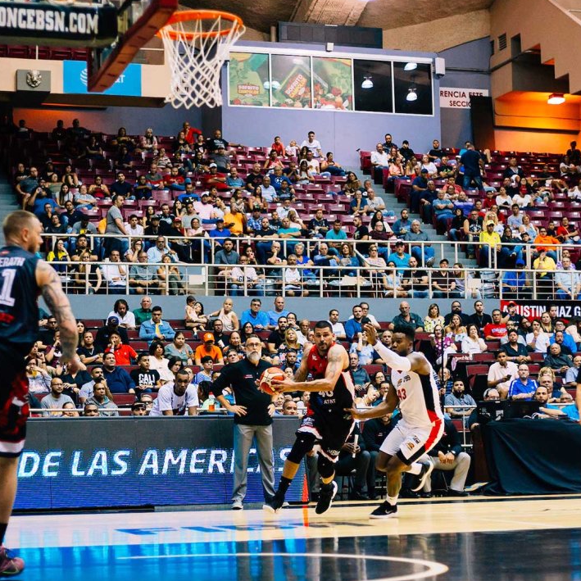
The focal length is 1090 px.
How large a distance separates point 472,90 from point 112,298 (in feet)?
66.9

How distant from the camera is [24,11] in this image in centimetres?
954

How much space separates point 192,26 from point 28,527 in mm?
8172

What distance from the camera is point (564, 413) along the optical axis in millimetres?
17039

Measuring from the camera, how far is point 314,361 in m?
11.2

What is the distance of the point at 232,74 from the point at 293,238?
11218mm

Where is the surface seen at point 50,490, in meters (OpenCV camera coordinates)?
(-2.84, 2.37, 12.80)

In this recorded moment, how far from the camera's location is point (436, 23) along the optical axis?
37.2 m

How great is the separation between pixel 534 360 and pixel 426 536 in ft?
41.3

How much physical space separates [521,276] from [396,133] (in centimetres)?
1096

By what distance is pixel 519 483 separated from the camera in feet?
52.2

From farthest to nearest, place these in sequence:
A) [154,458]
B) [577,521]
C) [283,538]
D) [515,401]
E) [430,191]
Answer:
[430,191] > [515,401] > [154,458] > [577,521] > [283,538]

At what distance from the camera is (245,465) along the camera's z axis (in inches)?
522

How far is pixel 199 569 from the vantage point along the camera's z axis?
698cm

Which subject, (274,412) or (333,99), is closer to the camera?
(274,412)

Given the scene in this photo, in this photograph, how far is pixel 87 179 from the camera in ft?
89.0

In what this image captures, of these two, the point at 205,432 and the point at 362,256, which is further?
the point at 362,256

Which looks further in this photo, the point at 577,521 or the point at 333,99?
the point at 333,99

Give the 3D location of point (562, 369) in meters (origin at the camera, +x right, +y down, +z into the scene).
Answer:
(5.05, 1.48, 20.28)

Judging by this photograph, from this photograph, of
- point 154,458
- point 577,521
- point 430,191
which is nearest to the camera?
point 577,521

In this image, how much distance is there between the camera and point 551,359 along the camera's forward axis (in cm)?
2067

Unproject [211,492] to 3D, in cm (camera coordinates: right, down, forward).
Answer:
(-99, 253, 1355)

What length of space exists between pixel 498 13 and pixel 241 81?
9.80 meters
